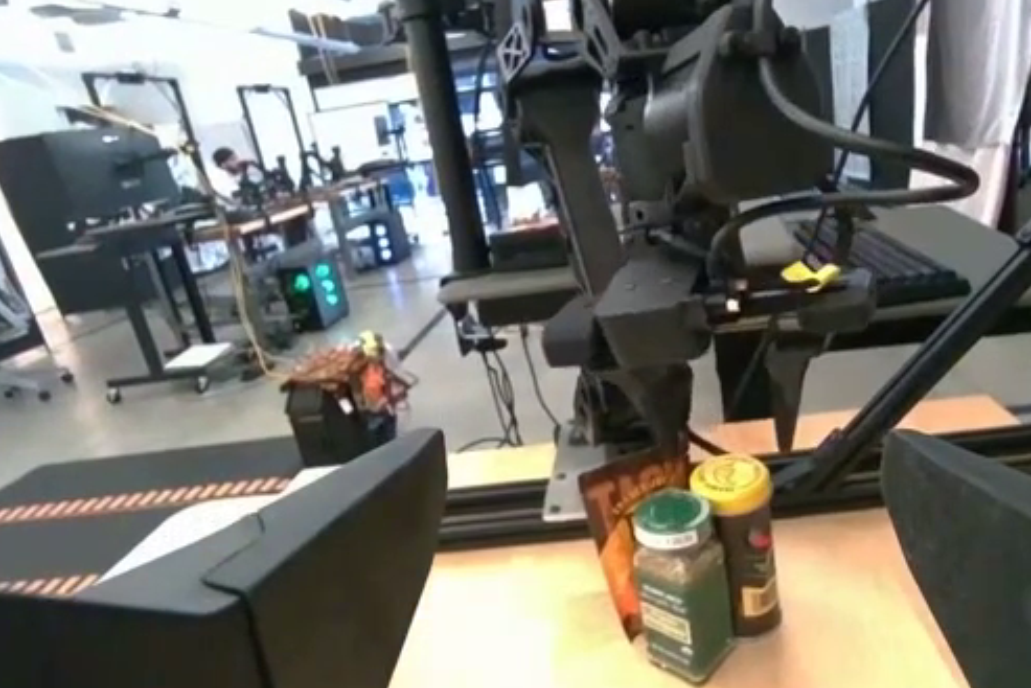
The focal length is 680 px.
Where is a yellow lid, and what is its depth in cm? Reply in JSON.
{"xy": [732, 477], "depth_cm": 41.1}
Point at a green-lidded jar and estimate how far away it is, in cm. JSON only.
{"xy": [680, 559], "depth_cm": 37.9}
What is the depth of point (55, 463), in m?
3.053
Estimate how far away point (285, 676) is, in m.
0.063
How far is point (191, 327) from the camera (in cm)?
434.3
